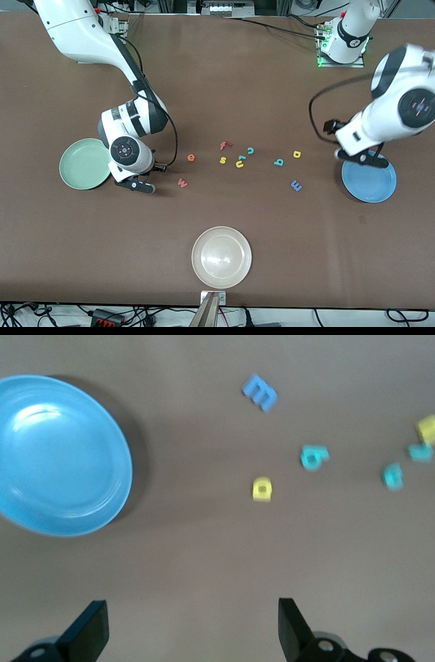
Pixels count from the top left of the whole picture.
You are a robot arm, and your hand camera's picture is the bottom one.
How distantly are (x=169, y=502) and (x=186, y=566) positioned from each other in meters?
0.107

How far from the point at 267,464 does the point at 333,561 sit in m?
0.189

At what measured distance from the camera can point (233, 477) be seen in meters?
0.378

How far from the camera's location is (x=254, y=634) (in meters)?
0.493

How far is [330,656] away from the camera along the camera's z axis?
9.9 centimetres

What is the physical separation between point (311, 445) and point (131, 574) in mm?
317

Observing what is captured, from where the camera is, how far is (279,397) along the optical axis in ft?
1.117

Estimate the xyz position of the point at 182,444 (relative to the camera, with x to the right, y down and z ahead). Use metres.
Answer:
(-0.044, -0.068, 0.359)

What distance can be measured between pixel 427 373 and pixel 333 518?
203mm

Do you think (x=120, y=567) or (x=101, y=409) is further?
(x=120, y=567)

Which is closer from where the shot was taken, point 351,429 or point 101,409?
point 101,409

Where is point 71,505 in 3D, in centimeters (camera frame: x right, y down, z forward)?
(-19.7, 1.0, 38.2)

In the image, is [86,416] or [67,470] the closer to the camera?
[86,416]

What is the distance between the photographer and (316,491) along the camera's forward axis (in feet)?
1.277

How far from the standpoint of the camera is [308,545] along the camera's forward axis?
424 mm

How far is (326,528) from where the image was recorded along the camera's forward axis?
1.355 feet

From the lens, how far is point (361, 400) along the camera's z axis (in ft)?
1.128

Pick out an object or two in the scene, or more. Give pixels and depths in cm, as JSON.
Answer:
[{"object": "blue plate", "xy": [47, 455], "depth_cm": 35.5}]
